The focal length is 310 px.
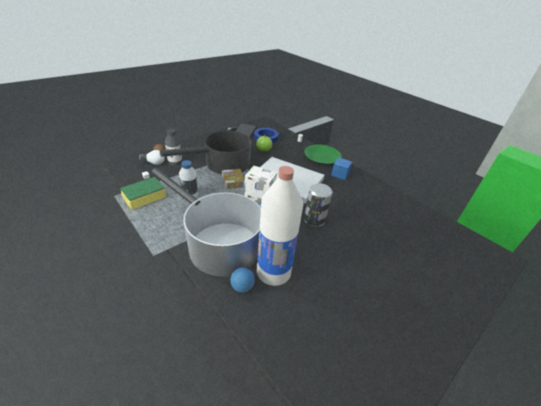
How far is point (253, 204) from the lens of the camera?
0.827 meters

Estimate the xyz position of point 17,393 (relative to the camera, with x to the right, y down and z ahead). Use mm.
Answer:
(-1085, 817, 1311)

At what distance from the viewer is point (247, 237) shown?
2.860ft

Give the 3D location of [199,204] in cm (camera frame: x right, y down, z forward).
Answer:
(-19.1, 0.5, 82.5)

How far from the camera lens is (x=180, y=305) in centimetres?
168.9

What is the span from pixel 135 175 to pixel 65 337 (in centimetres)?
102.7

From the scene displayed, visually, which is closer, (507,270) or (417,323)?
(417,323)

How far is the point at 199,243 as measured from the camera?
70.7 cm

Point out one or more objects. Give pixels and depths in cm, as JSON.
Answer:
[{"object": "box", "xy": [258, 183], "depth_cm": 90.3}, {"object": "pot", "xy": [220, 229], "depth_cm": 89.1}, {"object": "bottle", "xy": [189, 178], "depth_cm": 94.6}]

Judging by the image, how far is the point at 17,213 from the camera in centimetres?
215.4

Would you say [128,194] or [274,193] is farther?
[128,194]

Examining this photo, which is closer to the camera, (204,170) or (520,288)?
(204,170)

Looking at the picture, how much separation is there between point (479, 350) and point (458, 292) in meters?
1.175

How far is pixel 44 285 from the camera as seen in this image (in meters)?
1.724

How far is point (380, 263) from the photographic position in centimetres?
83.8

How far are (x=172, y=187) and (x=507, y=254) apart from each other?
0.991 meters

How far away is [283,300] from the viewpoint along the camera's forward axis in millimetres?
725

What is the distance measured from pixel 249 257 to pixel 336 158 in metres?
0.660
